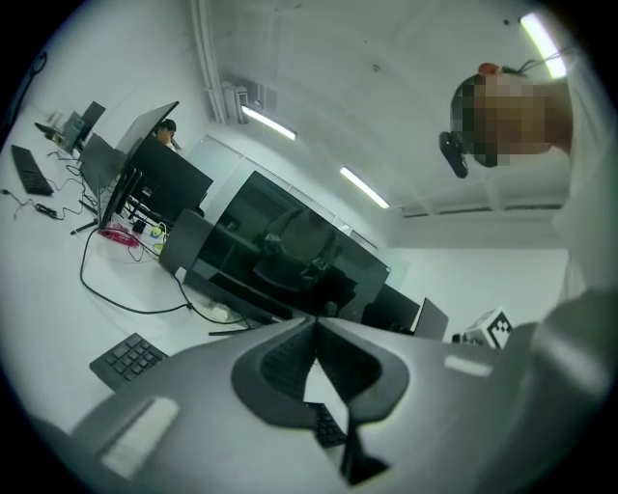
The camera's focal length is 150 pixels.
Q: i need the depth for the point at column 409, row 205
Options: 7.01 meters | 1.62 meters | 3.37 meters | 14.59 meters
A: 3.37 meters
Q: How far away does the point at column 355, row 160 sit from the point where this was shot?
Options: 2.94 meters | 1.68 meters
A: 2.94 meters
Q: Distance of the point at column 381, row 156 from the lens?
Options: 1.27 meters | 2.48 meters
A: 2.48 meters
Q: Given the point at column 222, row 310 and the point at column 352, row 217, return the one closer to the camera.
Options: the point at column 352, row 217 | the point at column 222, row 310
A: the point at column 222, row 310
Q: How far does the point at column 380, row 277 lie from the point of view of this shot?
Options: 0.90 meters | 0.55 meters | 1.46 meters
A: 0.55 meters
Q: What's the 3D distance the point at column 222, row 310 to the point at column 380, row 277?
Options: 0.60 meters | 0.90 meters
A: 0.60 meters
